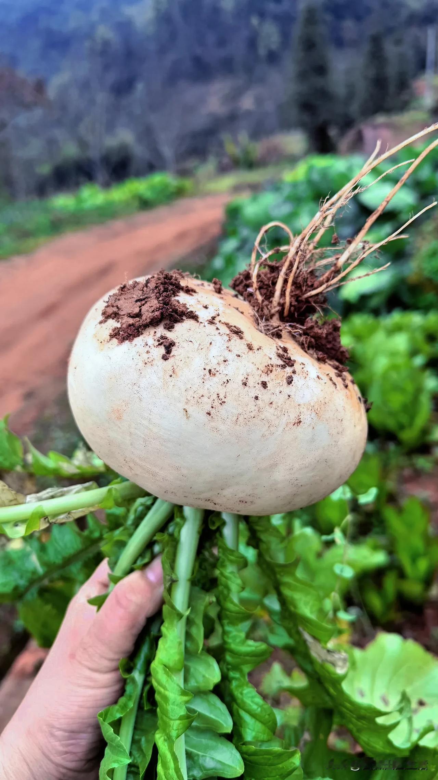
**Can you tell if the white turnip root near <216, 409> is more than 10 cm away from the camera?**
Yes.

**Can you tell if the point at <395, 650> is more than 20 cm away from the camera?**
Yes.

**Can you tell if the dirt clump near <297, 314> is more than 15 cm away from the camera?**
Yes.

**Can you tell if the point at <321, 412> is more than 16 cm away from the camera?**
Yes.

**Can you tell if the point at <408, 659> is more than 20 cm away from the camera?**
Yes.

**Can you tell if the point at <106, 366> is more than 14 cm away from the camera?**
Yes.

